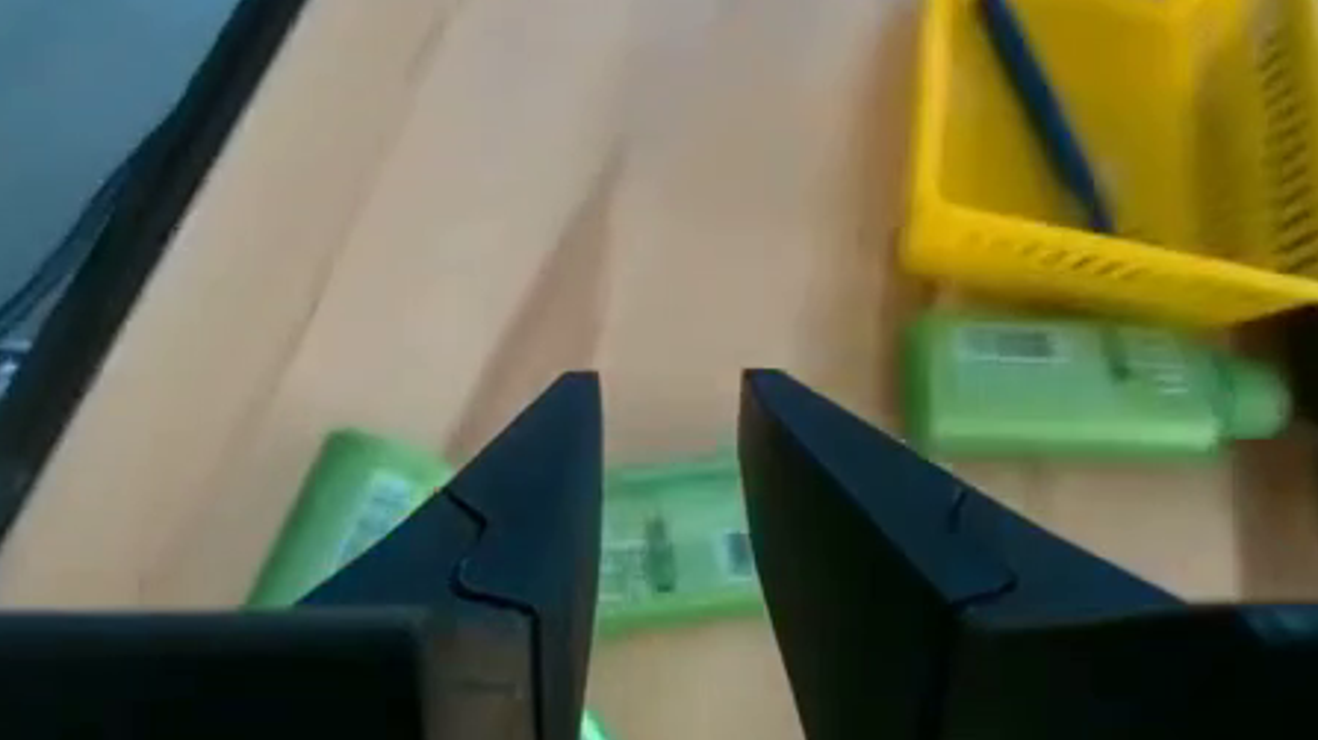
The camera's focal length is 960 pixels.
To place the green bottle at the yellow tray located at column 1284, row 151, the robot would have to move it horizontally to the right in the image.
The way the yellow tray located at column 1284, row 151 must go, vertically in the frame, to land at the green bottle is down.
